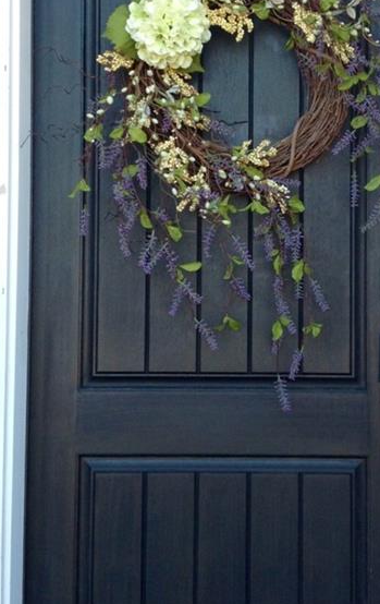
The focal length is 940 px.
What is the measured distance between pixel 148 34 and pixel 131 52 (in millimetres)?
103

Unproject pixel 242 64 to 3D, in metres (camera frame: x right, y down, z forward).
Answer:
(0.15, -0.67, 2.67)

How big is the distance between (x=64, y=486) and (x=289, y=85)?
1.30m

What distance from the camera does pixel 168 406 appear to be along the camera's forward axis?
2662 mm

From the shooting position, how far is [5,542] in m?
2.50

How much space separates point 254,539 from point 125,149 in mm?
1146

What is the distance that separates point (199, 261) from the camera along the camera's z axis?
2663mm

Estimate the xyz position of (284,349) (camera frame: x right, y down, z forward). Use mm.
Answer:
(268, 134, 2656)

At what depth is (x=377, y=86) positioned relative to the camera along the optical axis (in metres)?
2.55

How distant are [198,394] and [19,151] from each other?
0.83 meters

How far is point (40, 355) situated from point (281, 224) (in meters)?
0.77

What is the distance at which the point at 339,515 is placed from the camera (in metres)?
2.64

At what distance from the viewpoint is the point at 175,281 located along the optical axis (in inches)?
105

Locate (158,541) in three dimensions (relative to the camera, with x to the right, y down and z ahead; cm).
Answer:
(-9, 67, 266)

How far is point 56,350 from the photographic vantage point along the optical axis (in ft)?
8.81

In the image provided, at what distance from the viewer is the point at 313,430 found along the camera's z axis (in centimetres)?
264

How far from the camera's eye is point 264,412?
8.69ft

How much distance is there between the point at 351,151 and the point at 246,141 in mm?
298
